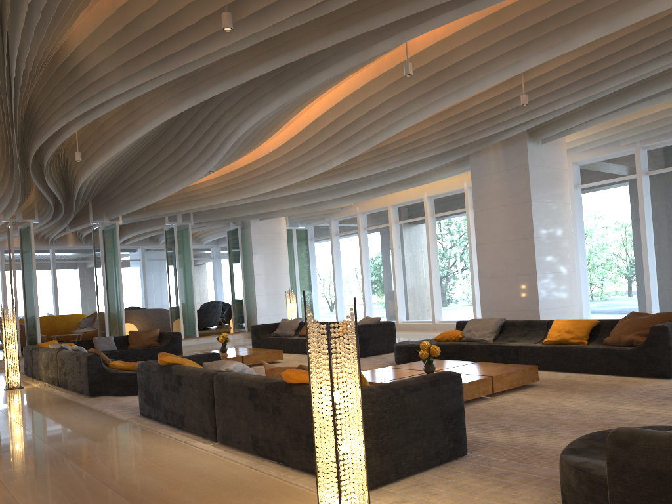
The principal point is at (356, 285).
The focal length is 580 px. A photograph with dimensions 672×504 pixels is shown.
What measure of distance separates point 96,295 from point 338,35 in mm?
12551

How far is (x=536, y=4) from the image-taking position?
5.71m

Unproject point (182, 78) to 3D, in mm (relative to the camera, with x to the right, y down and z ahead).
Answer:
(-2000, -2390, 6714)

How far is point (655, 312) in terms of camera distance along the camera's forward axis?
35.9 feet

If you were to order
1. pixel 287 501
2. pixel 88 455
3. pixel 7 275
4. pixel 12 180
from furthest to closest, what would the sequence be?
pixel 7 275
pixel 12 180
pixel 88 455
pixel 287 501

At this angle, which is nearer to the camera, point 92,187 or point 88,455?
point 88,455

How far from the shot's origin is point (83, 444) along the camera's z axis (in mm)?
5124

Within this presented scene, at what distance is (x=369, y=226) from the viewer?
1727 centimetres

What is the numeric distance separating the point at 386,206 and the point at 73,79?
1063 centimetres

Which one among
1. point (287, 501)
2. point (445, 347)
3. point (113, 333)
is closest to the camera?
point (287, 501)

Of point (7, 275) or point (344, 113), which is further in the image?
point (7, 275)

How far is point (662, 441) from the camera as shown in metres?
2.03

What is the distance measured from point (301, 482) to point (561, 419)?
231cm

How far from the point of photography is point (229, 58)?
624cm

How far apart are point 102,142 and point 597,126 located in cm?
865

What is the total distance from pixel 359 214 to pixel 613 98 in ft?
31.9

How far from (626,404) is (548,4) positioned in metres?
3.91

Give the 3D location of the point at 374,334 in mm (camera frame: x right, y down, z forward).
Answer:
(321, 858, 10240)

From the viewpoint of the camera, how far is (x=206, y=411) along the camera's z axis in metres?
4.86

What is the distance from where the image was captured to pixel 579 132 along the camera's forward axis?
444 inches

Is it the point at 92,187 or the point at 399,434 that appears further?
the point at 92,187

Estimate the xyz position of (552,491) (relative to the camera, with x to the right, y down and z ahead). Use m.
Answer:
(1.06, 1.12, 3.16)

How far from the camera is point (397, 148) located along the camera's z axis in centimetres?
1082
